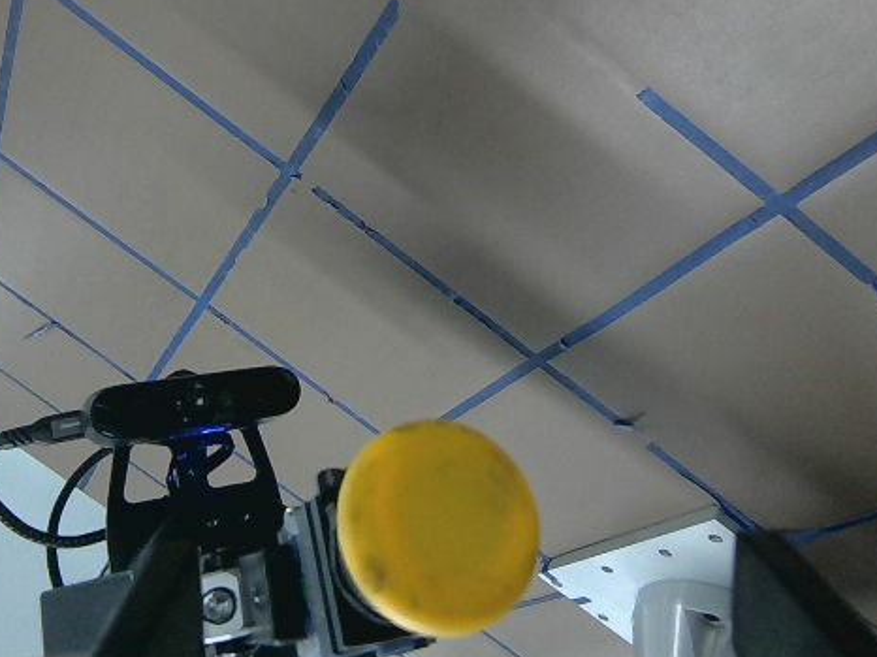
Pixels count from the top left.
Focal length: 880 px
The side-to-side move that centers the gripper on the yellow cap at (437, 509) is 4 mm left.
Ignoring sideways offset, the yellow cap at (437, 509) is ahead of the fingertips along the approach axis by 6 mm.
